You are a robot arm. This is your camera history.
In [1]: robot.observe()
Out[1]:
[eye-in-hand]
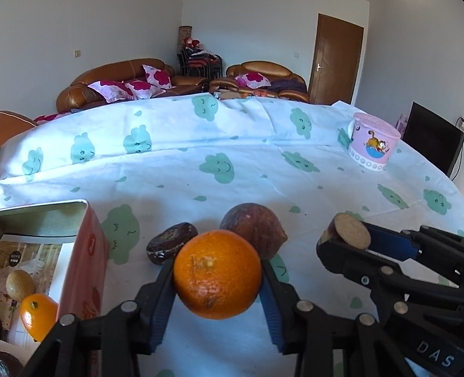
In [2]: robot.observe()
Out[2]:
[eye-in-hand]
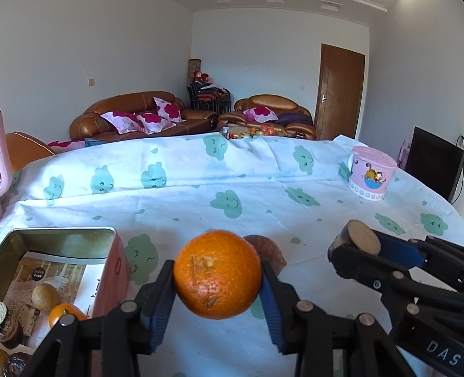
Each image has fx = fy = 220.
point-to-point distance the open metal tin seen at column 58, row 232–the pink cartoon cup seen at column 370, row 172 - 18.9 inches
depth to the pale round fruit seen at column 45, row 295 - 4.5 inches
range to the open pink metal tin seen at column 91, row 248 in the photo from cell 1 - 4.8 inches
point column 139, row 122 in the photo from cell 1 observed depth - 11.8 inches
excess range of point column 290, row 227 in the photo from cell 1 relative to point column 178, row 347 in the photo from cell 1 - 3.9 inches
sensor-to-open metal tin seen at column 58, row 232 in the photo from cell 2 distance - 6.3 inches
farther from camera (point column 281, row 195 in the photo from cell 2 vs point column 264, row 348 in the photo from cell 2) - Point column 281, row 195 in the photo from cell 2
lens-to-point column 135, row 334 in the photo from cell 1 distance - 2.3 inches
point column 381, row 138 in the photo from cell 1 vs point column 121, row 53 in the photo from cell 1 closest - Point column 381, row 138 in the photo from cell 1
